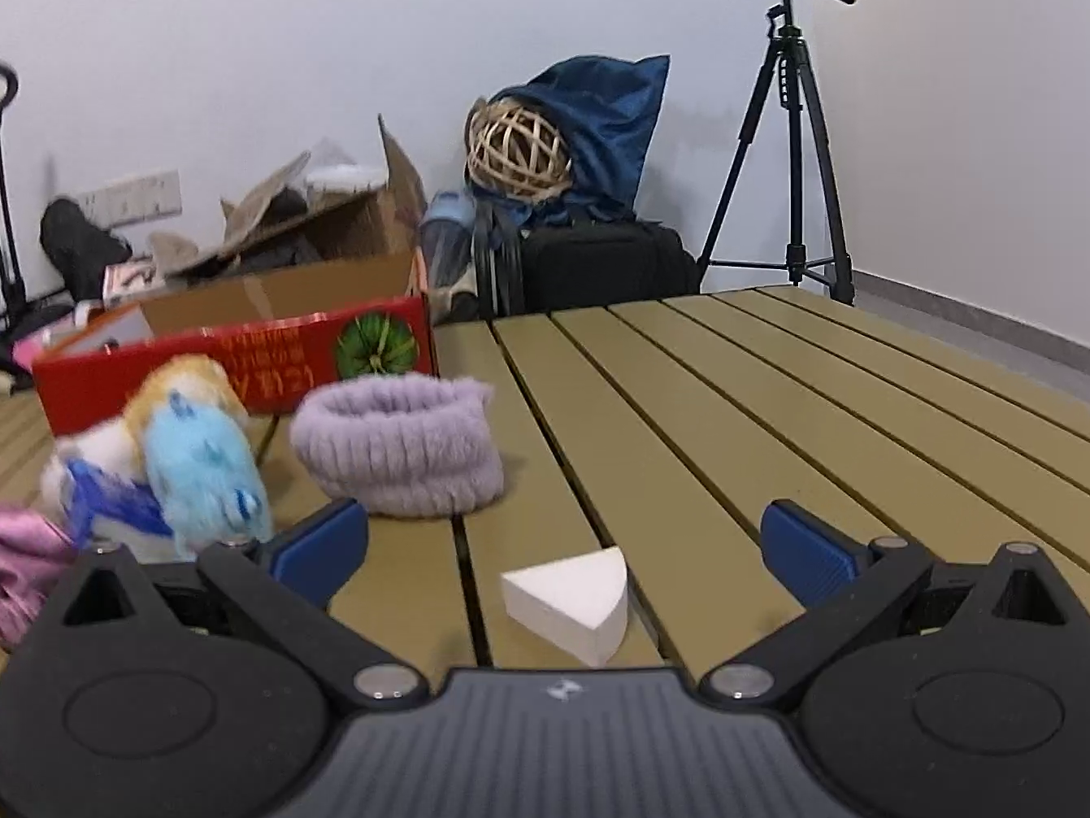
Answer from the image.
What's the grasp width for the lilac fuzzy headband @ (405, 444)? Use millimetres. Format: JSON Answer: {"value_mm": 66}
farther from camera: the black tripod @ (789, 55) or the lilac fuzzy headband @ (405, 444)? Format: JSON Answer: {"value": "black tripod"}
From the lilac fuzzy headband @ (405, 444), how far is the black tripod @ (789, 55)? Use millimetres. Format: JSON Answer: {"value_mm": 969}
